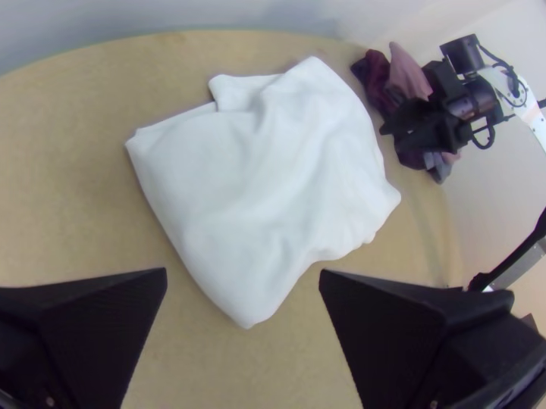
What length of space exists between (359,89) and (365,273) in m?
0.369

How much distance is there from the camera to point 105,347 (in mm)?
55

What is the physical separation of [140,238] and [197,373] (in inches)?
5.14

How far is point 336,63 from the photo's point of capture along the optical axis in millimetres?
469

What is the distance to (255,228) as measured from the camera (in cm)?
21.9

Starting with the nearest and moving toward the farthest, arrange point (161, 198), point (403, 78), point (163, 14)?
1. point (161, 198)
2. point (163, 14)
3. point (403, 78)

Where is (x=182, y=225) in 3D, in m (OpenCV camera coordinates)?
(-0.070, 0.016, 0.195)

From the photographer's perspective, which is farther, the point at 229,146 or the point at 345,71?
the point at 345,71

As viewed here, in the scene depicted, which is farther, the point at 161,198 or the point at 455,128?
the point at 455,128

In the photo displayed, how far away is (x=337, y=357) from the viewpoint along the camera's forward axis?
0.286 meters

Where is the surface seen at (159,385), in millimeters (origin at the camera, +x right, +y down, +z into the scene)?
(-92, 155, 169)

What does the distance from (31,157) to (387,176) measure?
20.34 inches

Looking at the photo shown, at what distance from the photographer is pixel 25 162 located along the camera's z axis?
5.72 inches

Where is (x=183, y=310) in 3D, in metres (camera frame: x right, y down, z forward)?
(-0.075, 0.091, 0.201)

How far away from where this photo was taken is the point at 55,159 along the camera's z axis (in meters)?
0.164

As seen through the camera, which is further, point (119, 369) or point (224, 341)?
point (224, 341)

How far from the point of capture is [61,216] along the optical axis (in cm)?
15.9

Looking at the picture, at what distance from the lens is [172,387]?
174mm

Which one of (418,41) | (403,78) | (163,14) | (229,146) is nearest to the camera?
(229,146)

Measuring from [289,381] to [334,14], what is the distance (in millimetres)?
726

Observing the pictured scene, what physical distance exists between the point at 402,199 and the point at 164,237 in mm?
435

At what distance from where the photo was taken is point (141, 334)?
7.9 cm

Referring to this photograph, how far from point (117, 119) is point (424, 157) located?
61.0 cm
